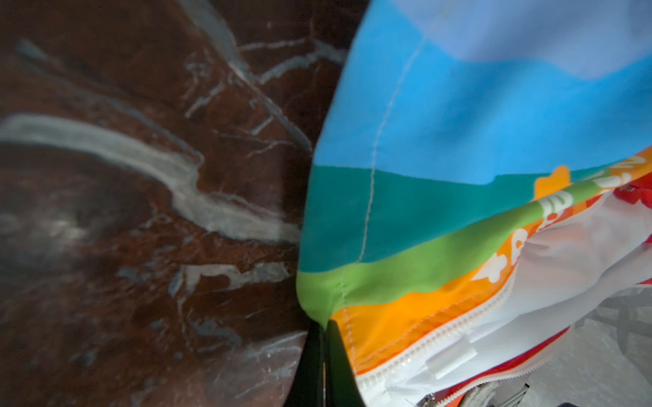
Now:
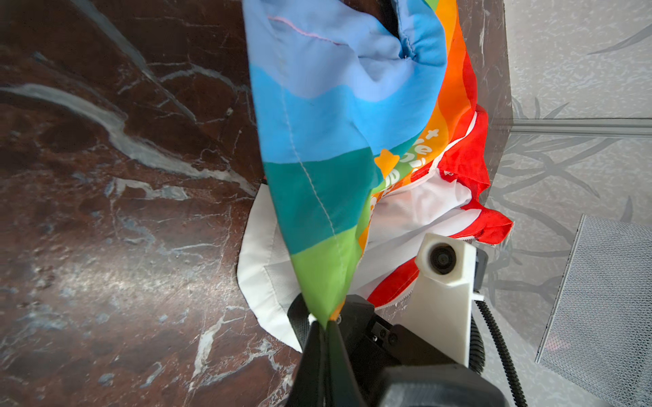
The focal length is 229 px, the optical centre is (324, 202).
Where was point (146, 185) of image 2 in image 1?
[231, 268]
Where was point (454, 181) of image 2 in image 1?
[639, 203]
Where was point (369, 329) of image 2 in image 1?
moved
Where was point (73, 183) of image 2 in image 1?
[118, 287]
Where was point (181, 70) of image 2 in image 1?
[297, 55]
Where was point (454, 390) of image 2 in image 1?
moved
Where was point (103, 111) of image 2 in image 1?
[161, 155]
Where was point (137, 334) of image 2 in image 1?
out of view
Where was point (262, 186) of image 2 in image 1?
hidden
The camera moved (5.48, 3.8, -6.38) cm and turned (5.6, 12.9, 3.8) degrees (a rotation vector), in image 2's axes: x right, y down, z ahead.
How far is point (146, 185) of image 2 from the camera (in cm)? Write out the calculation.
Match in image 1: (231, 268)
Lens distortion: small
With the camera's turn undone = (231, 268) rotated by (-5.6, -12.9, -3.8) degrees = (165, 313)
Shift in y = 313 - 185 = 128 px
Pixels from centre = 313 - 202 = 111 px
Depth = (focal length · move down - pixels from centre · move ahead) / shift = (229 · 3.8 - 111 · (-6.38)) / 128 = (870.2 - (-708.18)) / 128 = 1578.38 / 128 = 12.3 cm
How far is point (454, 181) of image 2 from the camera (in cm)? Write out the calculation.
Match in image 1: (639, 203)
Lens distortion: small
With the camera's turn undone = (639, 203) rotated by (-5.6, -12.9, -3.8) degrees = (524, 208)
Shift in x = 524 - 454 = 70 px
Pixels from centre = 524 - 324 = 200 px
Depth = (focal length · move right - pixels from centre · move ahead) / shift = (229 · 5.48 - 200 · (-6.38)) / 70 = (1254.92 - (-1276)) / 70 = 2530.92 / 70 = 36.2 cm
